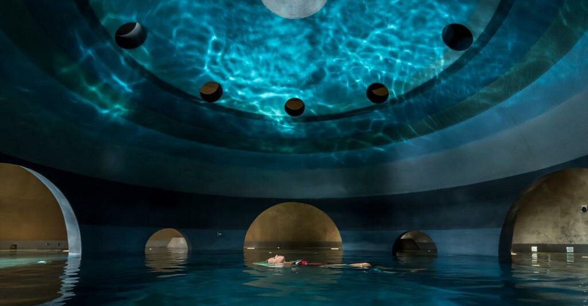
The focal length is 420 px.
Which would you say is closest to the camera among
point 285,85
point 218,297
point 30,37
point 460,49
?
point 218,297

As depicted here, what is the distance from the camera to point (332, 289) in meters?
5.35

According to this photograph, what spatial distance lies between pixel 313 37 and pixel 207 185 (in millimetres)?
6888

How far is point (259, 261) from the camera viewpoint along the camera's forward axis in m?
10.9

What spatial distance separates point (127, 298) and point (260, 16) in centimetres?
869

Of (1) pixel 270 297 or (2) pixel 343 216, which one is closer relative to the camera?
(1) pixel 270 297

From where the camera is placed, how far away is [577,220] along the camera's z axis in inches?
644

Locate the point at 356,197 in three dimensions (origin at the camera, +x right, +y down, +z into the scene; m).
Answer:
(2.39, 1.70, 16.22)

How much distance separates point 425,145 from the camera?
14234 mm

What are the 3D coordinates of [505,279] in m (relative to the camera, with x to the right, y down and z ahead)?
(3.27, 1.96, 6.55)

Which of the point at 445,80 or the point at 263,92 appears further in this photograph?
the point at 263,92

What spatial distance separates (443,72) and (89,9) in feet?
29.0

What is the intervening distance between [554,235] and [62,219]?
21025 millimetres

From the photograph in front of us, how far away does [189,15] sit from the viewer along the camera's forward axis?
10.9 metres

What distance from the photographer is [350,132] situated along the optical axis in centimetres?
1515

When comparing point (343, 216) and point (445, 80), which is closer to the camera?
point (445, 80)

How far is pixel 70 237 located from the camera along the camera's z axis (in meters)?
11.8

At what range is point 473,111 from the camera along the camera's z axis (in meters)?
12.2

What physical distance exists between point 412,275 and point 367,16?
705 centimetres

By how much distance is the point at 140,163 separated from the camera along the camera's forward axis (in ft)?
45.0

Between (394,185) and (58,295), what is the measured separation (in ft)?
41.2

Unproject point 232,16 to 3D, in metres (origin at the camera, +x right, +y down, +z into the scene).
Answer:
(-1.65, -3.63, 11.27)

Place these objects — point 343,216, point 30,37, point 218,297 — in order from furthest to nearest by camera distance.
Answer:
point 343,216, point 30,37, point 218,297
